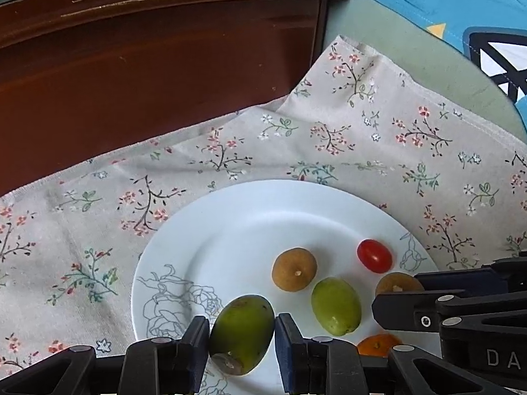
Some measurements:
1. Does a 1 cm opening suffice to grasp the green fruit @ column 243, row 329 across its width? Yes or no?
no
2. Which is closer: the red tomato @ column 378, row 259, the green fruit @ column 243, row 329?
the green fruit
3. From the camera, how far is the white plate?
25 cm
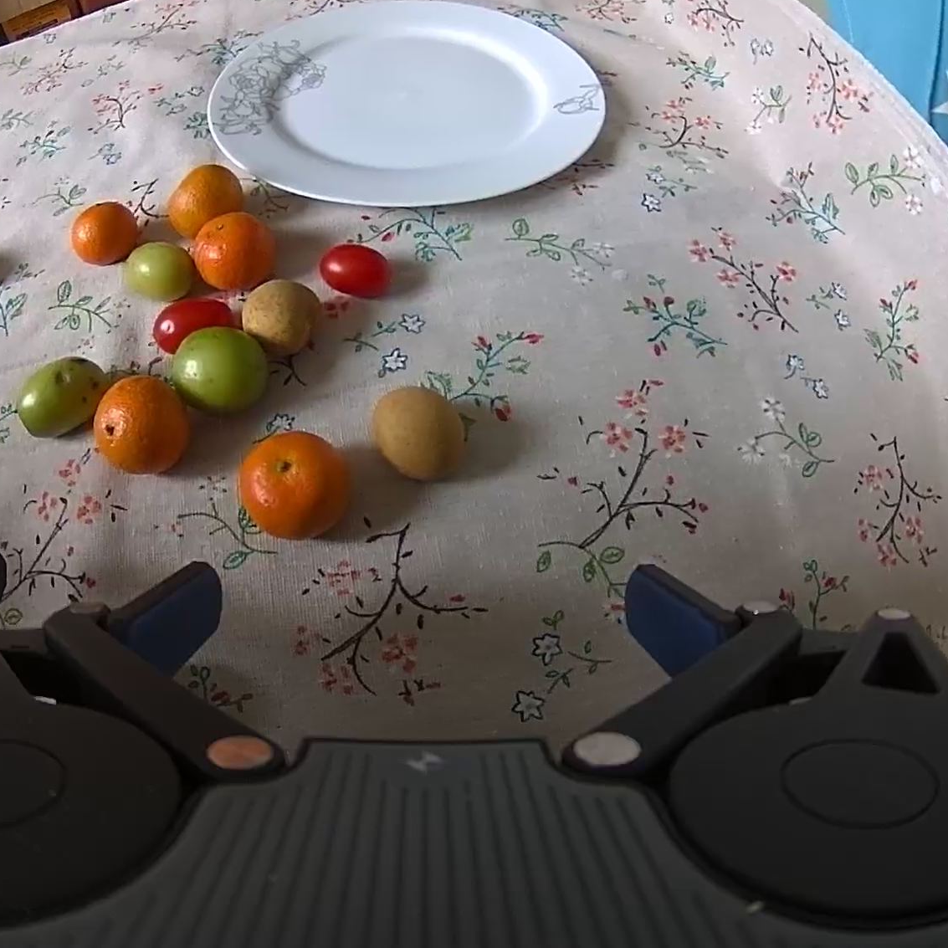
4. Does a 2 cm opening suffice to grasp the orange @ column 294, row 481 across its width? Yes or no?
no
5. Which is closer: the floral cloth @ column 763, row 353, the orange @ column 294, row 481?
the orange
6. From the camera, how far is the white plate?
29 cm
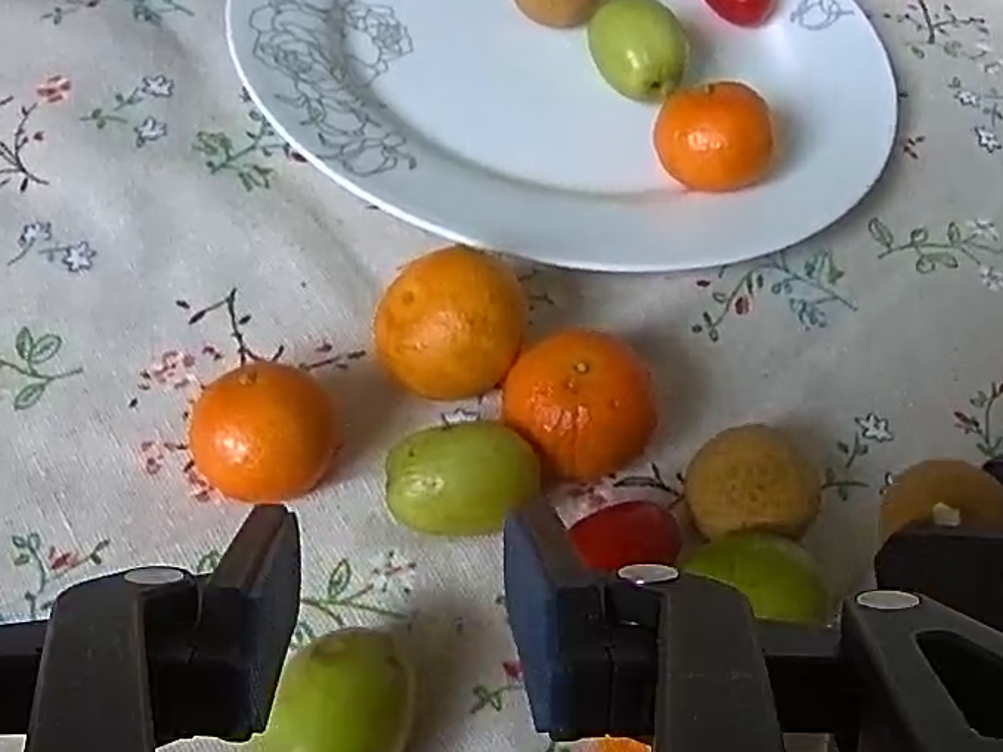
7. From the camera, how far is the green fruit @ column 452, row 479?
22 cm
